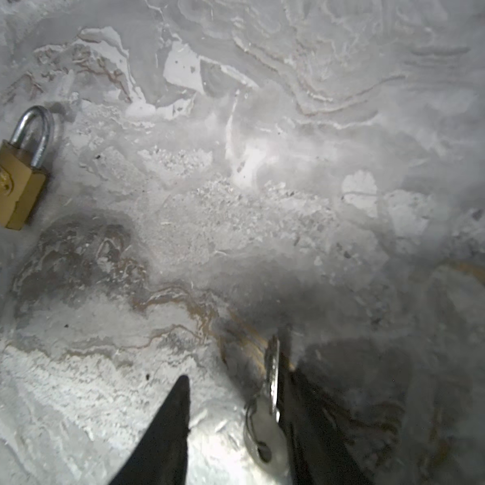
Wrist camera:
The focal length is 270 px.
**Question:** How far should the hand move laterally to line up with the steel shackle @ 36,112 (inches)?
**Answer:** 5.1 inches to the left

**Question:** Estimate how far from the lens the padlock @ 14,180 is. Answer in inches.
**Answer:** 6.7 inches

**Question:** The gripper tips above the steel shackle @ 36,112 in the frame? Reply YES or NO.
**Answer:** NO

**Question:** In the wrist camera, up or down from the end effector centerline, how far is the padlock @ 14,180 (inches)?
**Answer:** 1.6 inches up

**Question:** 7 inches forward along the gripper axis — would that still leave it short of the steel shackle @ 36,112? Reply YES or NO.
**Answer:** NO

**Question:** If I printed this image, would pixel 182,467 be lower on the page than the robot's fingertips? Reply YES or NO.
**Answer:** YES

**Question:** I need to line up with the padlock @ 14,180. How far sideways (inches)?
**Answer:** 5.4 inches to the left

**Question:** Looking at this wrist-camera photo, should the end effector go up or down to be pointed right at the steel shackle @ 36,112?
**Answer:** up

